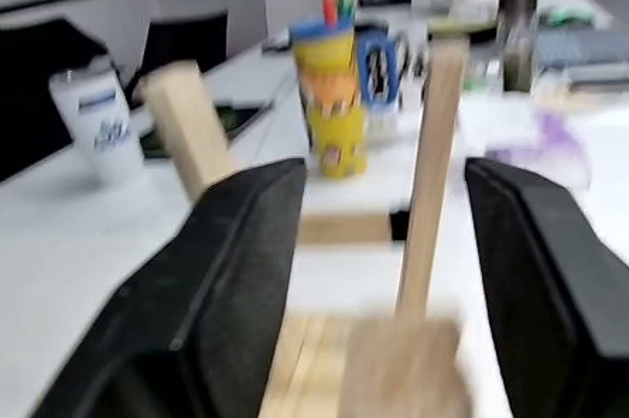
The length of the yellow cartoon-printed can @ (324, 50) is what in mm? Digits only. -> 205
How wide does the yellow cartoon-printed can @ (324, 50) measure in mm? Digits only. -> 73
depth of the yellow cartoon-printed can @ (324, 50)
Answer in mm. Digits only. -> 514
